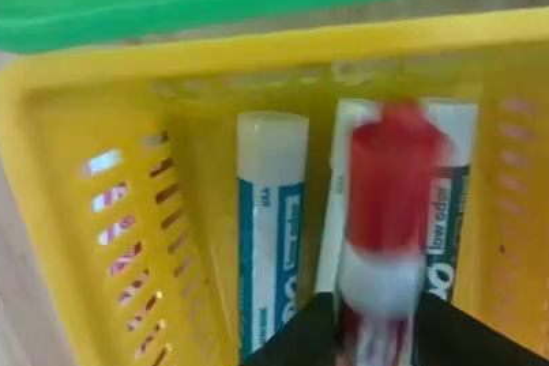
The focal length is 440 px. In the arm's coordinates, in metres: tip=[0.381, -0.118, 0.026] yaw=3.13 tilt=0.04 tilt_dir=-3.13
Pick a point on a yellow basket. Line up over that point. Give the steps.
Yellow basket: at (60, 242)
Spot straight below the gripper: (375, 306)
Error right in the image ≈ -0.060 m
Error up in the image ≈ 0.026 m
Image right, in the arm's axes = (cos(yaw), sin(yaw)) = (cos(3.13), sin(3.13)) = (-1.000, 0.012)
Image up, in the arm's axes = (-sin(yaw), cos(yaw)) = (-0.012, -1.000)
Move = error right · image right + error up · image up = -0.060 · (-1.000, 0.012) + 0.026 · (-0.012, -1.000) = (0.060, -0.027) m
Target = tip + move = (0.381, -0.118) + (0.060, -0.027) = (0.441, -0.145) m
Length of the move = √(0.060² + (-0.027)²) = 0.066 m
Lined up before the move (within 0.02 m)? 0.066 ≥ 0.02, so no
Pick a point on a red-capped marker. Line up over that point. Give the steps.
Red-capped marker: at (375, 256)
Spot straight below the gripper: (375, 306)
Error right in the image ≈ -0.003 m
Error up in the image ≈ 0.022 m
Image right, in the arm's axes = (cos(yaw), sin(yaw)) = (cos(3.13), sin(3.13)) = (-1.000, 0.012)
Image up, in the arm's axes = (-sin(yaw), cos(yaw)) = (-0.012, -1.000)
Move = error right · image right + error up · image up = -0.003 · (-1.000, 0.012) + 0.022 · (-0.012, -1.000) = (0.003, -0.022) m
Target = tip + move = (0.381, -0.118) + (0.003, -0.022) = (0.384, -0.140) m
Length of the move = √(0.003² + (-0.022)²) = 0.022 m
Lined up before the move (within 0.02 m)? 0.022 ≥ 0.02, so no
